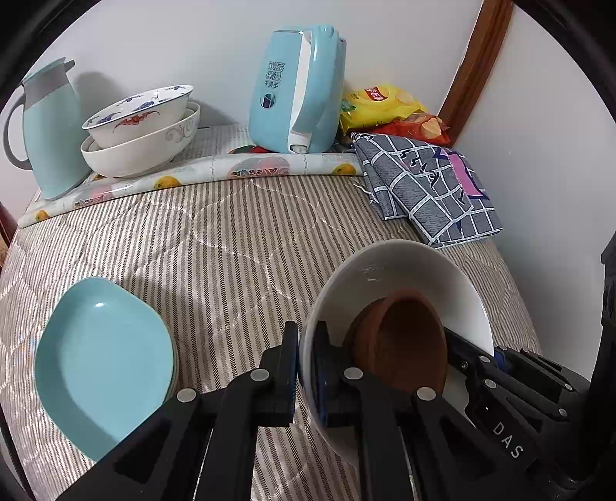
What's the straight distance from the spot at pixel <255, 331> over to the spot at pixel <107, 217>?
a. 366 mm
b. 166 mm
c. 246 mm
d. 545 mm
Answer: c
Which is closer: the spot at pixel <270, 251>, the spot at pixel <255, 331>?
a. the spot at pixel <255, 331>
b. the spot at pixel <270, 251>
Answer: a
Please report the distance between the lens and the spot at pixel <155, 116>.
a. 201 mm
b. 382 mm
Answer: a
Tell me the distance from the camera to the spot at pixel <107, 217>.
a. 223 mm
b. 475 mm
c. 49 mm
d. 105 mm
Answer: a
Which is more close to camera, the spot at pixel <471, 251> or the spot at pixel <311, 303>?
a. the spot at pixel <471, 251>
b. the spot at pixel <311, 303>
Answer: b
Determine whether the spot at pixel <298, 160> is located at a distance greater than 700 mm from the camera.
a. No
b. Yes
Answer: a
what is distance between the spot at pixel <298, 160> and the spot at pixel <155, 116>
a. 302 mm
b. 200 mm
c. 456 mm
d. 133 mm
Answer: b
